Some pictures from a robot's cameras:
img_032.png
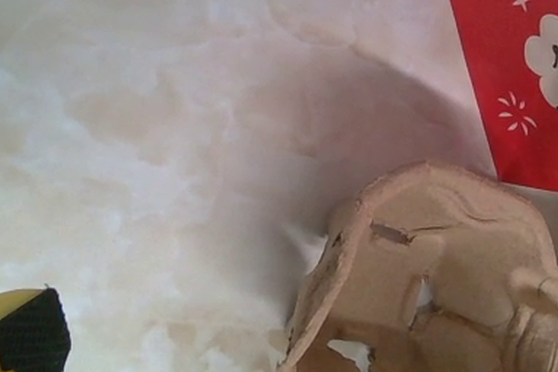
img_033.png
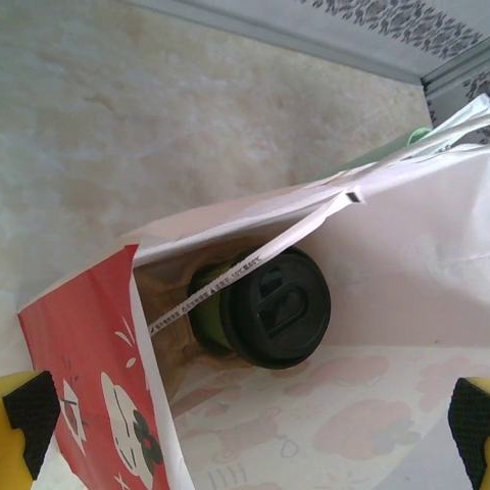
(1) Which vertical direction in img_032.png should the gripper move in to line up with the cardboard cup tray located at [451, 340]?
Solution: down
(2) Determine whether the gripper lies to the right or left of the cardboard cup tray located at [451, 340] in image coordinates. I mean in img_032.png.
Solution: left
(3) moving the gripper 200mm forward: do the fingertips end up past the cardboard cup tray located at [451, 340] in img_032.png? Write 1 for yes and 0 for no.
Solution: 1
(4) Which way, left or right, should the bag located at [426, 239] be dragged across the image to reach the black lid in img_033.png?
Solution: left
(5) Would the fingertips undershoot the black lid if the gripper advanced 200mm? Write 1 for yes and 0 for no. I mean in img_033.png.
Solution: 0
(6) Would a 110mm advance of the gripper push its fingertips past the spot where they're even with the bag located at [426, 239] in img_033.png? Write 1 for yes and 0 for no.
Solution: 0
